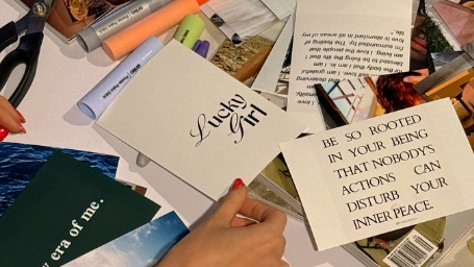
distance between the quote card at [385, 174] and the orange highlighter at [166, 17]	24 cm
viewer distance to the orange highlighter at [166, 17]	105 cm
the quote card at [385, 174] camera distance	99 cm
